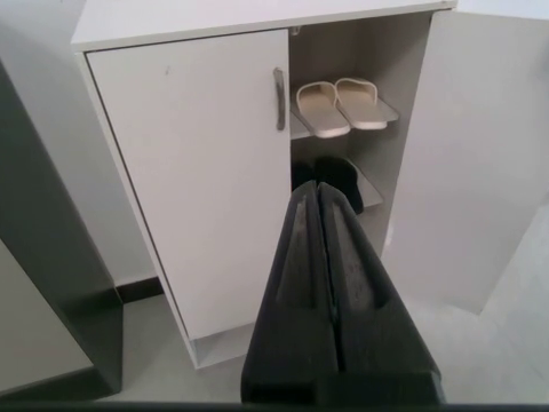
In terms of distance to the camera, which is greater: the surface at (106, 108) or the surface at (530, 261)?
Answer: The surface at (530, 261)
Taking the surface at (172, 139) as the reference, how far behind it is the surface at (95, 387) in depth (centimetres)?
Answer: 32.5 cm
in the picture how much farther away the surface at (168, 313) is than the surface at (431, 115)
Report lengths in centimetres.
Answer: 44.1 cm
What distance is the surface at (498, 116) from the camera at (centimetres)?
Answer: 61.3 cm
